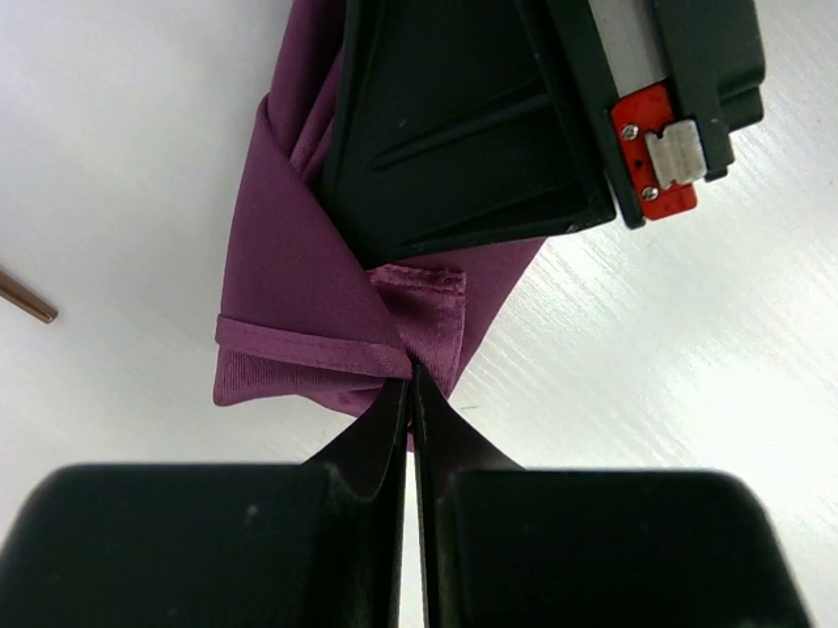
Q: How far must the fingertips go to be at the napkin at <316, 329>?
A: 3.4 centimetres
